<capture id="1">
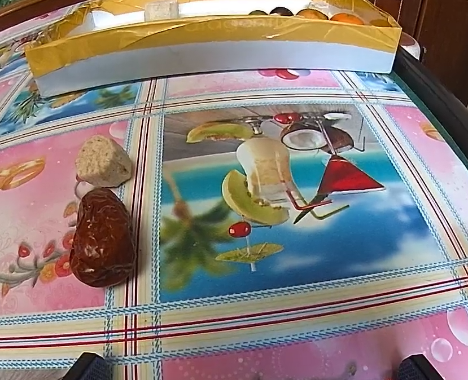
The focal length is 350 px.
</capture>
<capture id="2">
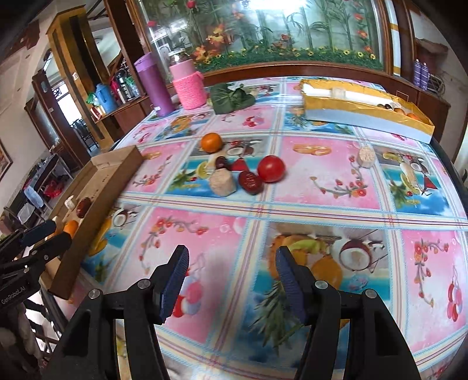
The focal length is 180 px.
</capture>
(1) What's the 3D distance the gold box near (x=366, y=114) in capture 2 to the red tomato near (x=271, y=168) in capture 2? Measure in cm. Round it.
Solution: 22
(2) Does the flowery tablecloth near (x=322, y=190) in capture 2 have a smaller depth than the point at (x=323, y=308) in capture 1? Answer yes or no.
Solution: No.
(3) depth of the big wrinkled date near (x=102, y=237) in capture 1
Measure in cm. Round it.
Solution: 12
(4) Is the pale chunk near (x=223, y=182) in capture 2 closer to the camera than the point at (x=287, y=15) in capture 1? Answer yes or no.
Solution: Yes.
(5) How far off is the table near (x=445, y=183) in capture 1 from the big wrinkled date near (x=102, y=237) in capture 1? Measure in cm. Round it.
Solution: 17
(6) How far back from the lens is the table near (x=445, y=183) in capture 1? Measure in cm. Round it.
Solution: 17
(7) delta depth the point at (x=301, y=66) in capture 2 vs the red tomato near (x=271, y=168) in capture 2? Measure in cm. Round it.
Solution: 67
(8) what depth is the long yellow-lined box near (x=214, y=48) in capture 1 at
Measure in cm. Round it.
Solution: 24
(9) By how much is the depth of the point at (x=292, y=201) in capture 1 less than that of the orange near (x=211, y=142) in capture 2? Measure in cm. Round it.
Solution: 9
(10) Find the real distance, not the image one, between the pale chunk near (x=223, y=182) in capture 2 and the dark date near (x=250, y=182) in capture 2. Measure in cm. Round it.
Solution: 3
